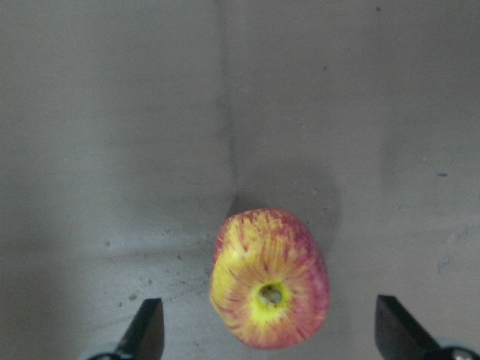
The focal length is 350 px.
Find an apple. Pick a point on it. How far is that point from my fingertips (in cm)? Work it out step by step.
Where the fingertips would meet: at (267, 306), depth ≈ 16.0 cm
Apple: at (271, 292), depth ≈ 17.0 cm
Forward = object depth - fingertip depth = 17.0 - 16.0 = 1.0 cm
Right of the fingertips ≈ 0.3 cm
Down from the fingertips ≈ -0.3 cm
Total distance = √(forward² + right² + down²) = √(1.0² + 0.3² + (-0.3)²) = 1.1 cm
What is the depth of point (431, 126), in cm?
22.0
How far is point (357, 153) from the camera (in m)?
0.222
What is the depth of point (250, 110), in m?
0.218
